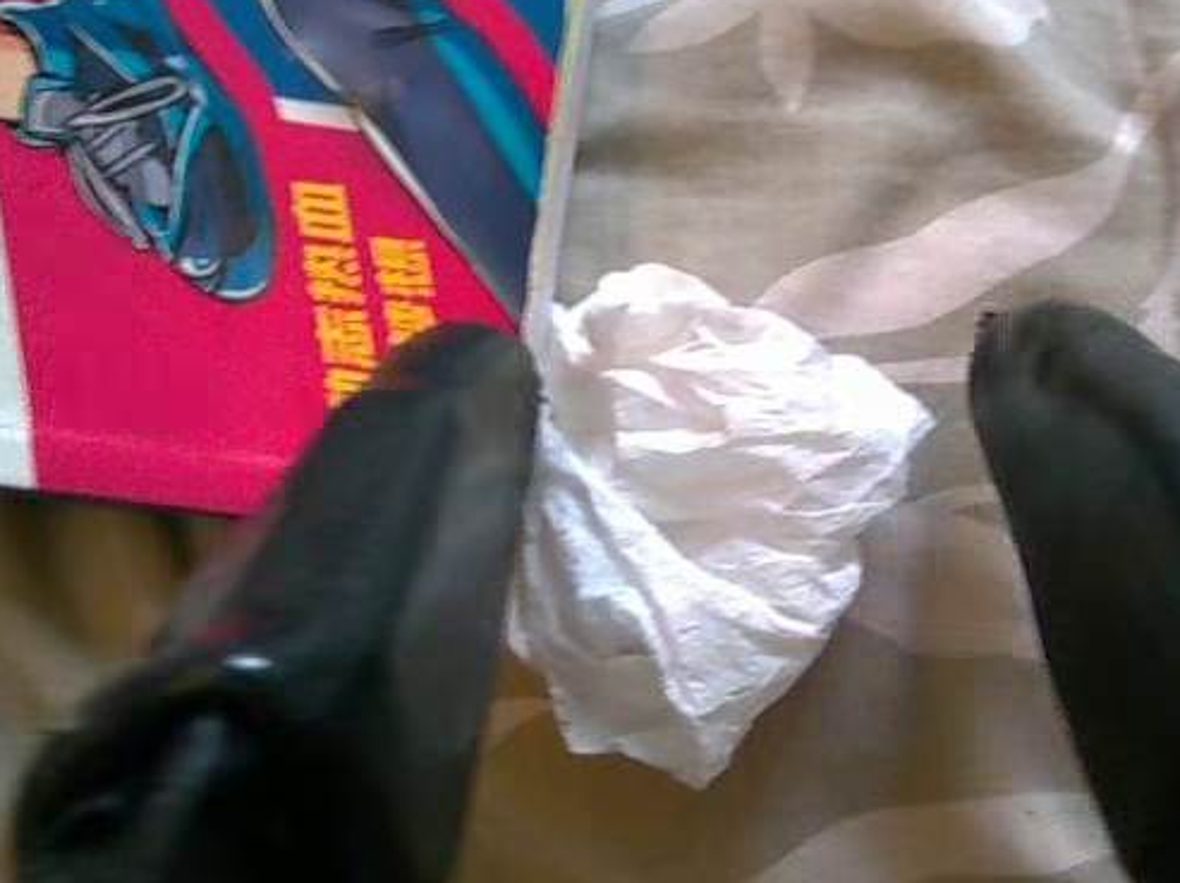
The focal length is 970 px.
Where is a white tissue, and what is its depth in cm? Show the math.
Position in the image: (721, 455)
Edges: (571, 748), (769, 315)
Span in pixels = √((769 - 571)² + (748 - 315)²) = 476 px
True span ≈ 5.2 cm
Distance from the camera = focal length × true span / span in pixels = 970 × 5.2 / 476 = 10.6 cm
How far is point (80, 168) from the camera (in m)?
0.115
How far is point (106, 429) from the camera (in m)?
0.114
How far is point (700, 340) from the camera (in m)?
0.104
